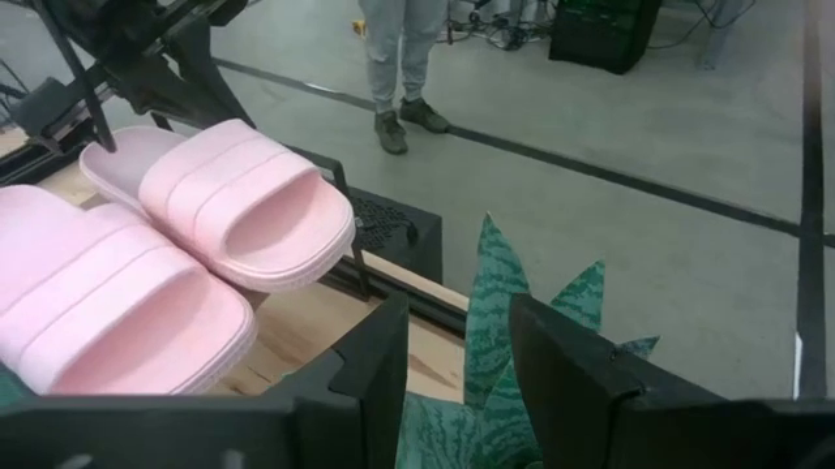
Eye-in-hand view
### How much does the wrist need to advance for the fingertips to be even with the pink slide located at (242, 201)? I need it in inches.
6.0 in along the approach axis.

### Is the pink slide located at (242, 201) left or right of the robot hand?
Hmm, left.

